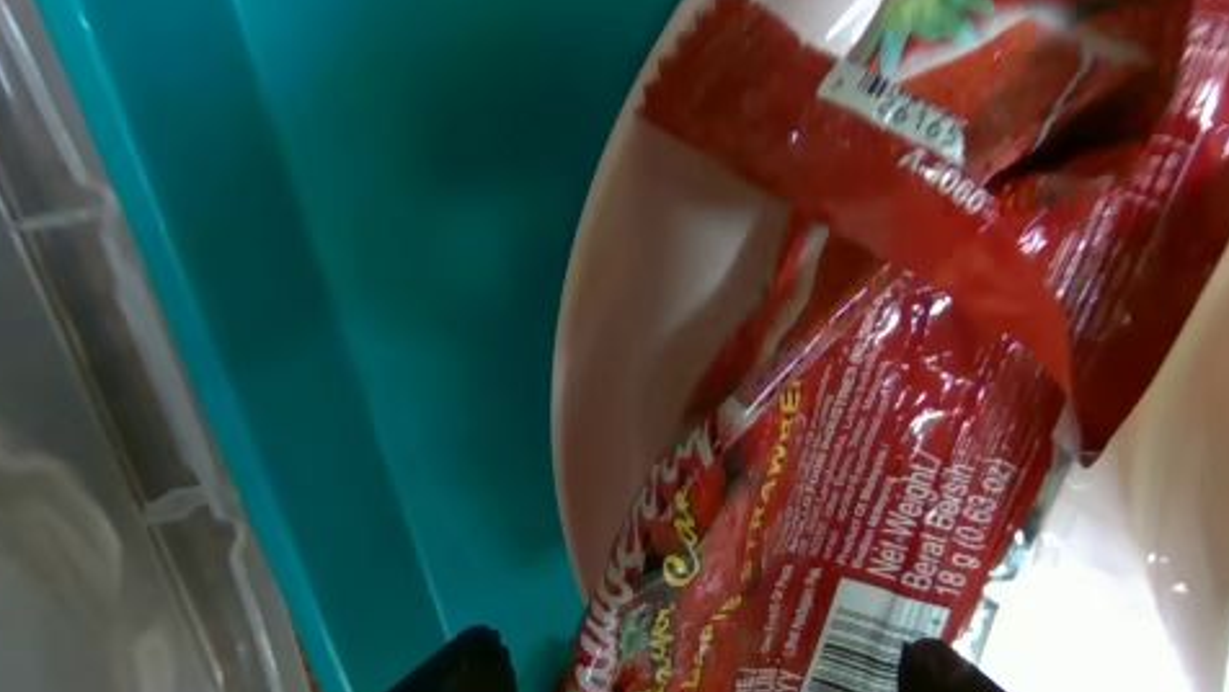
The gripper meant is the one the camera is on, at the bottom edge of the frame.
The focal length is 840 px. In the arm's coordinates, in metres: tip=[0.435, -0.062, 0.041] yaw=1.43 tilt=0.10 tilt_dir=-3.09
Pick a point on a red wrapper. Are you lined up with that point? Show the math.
Red wrapper: at (1028, 205)
Going straight down, the gripper lands at: (700, 639)
Gap right in the picture ~ 0.033 m
Gap up in the picture ~ 0.052 m
Picture right, in the arm's axes = (cos(yaw), sin(yaw)) = (cos(1.43), sin(1.43)) = (0.140, 0.990)
Picture up, in the arm's axes = (-sin(yaw), cos(yaw)) = (-0.990, 0.140)
Move = gap right * picture right + gap up * picture up = 0.033 * (0.140, 0.990) + 0.052 * (-0.990, 0.140) = (-0.047, 0.040) m
New position = tip + move = (0.435, -0.062) + (-0.047, 0.040) = (0.388, -0.022) m
Length of the move = sqrt((-0.047)**2 + 0.040**2) = 0.062 m
Lined up (within 0.02 m)? 0.062 >= 0.02, so no
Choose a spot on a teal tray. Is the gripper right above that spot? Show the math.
Teal tray: at (352, 65)
Going straight down, the gripper lands at: (700, 639)
Gap right in the picture ~ -0.047 m
Gap up in the picture ~ 0.064 m
Picture right, in the arm's axes = (cos(yaw), sin(yaw)) = (cos(1.43), sin(1.43)) = (0.140, 0.990)
Picture up, in the arm's axes = (-sin(yaw), cos(yaw)) = (-0.990, 0.140)
Move = gap right * picture right + gap up * picture up = -0.047 * (0.140, 0.990) + 0.064 * (-0.990, 0.140) = (-0.070, -0.038) m
New position = tip + move = (0.435, -0.062) + (-0.070, -0.038) = (0.365, -0.100) m
Length of the move = sqrt((-0.070)**2 + (-0.038)**2) = 0.080 m
Lined up (within 0.02 m)? 0.080 >= 0.02, so no
